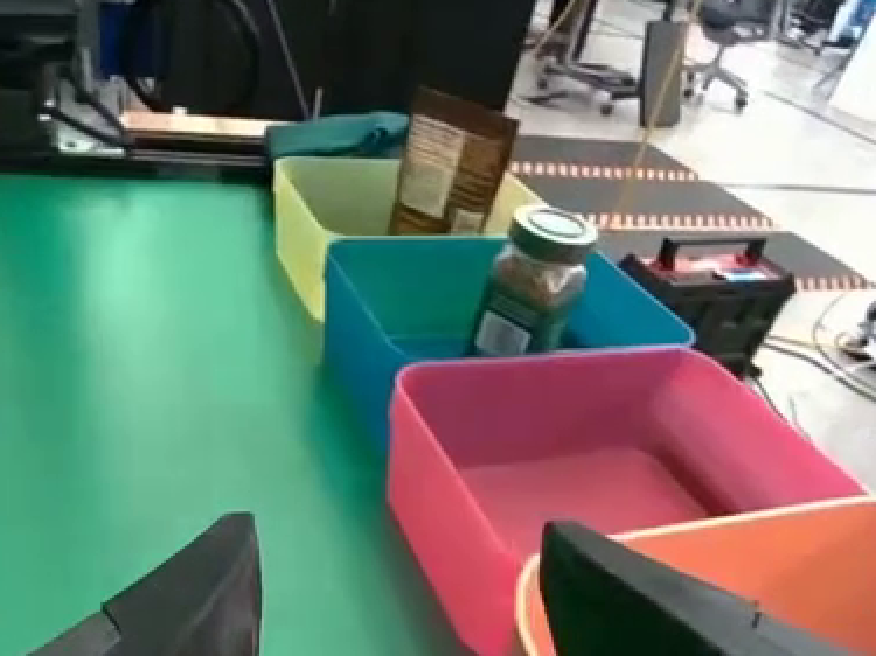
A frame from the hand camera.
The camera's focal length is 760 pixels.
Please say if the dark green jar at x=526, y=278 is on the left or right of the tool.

right

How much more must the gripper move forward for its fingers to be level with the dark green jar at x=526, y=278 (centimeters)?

30.4

